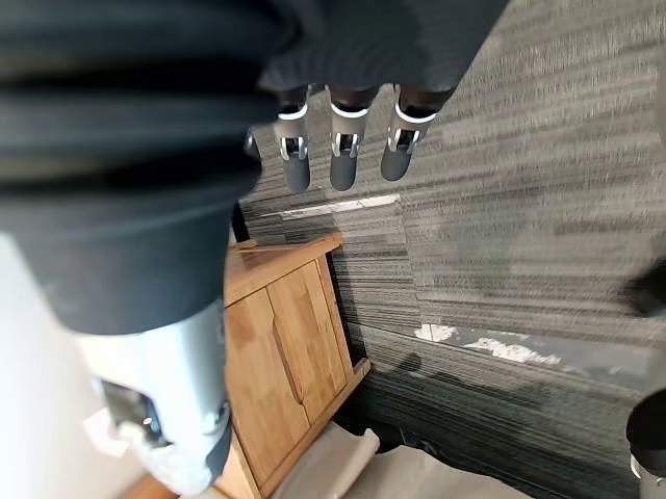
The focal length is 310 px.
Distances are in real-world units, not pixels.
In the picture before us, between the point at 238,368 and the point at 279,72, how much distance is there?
22.89 inches

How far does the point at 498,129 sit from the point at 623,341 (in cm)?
39.7

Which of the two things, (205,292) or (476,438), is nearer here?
(205,292)

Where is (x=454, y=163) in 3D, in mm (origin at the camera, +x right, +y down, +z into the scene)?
(242, -183, 587)

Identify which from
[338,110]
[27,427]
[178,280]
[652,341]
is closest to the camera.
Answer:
[178,280]

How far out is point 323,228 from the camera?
836 millimetres

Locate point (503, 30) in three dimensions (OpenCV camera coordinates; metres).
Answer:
(0.275, -0.357, 0.481)

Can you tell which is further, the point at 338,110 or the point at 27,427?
the point at 27,427

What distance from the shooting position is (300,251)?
0.722 m

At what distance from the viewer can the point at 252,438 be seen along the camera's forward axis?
0.584 meters

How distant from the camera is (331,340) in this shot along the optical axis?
0.792 metres

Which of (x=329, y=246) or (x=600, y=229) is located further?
(x=329, y=246)

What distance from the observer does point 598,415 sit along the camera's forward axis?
0.549 meters

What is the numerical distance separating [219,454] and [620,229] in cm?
60.3

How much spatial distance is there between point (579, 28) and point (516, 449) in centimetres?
76.8

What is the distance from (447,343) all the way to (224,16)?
2.496ft

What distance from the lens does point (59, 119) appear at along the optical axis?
0.040m

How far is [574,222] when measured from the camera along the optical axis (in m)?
0.496

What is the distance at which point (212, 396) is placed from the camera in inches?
3.19

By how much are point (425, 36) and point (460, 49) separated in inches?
0.44

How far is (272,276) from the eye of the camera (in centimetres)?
64.3

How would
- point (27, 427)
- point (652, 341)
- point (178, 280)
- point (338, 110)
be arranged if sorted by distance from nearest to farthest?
1. point (178, 280)
2. point (338, 110)
3. point (652, 341)
4. point (27, 427)

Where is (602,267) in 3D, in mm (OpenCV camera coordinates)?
(434, 9, 489)
